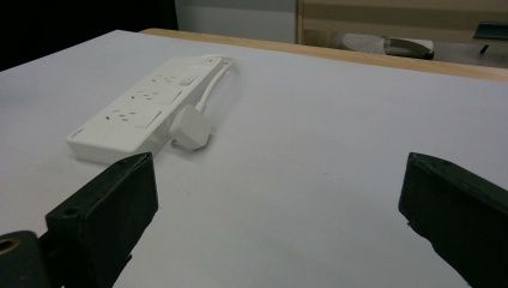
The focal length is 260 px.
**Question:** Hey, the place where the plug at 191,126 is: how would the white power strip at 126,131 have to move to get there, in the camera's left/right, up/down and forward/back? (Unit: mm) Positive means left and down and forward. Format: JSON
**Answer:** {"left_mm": -66, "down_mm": -4, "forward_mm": -6}

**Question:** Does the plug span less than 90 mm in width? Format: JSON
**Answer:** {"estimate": true}

